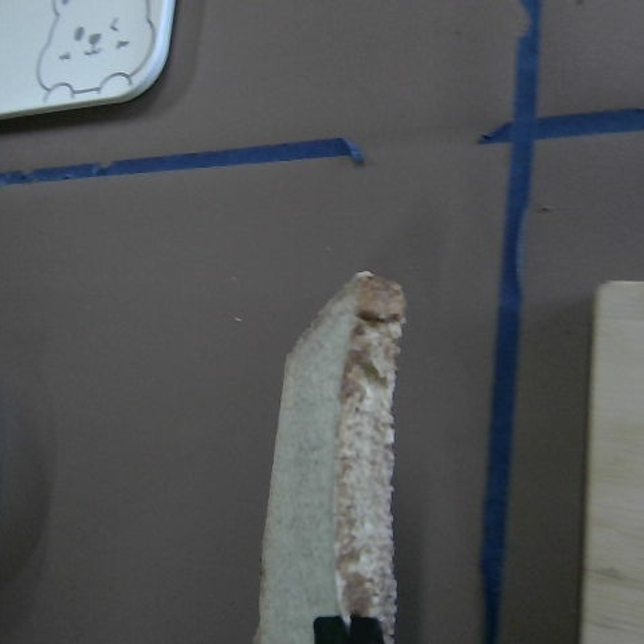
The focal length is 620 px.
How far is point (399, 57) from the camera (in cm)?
32.2
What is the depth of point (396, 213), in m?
0.31
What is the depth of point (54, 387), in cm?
40.8
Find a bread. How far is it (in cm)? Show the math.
Location: (328, 530)
Edge pixels: (325, 614), (335, 295)
Size in pixels = sqrt((335 - 325)^2 + (614 - 295)^2) = 319 px
True size ≈ 8.1 cm
Depth = focal length * true size / size in pixels = 620 * 8.1 / 319 = 15.7 cm
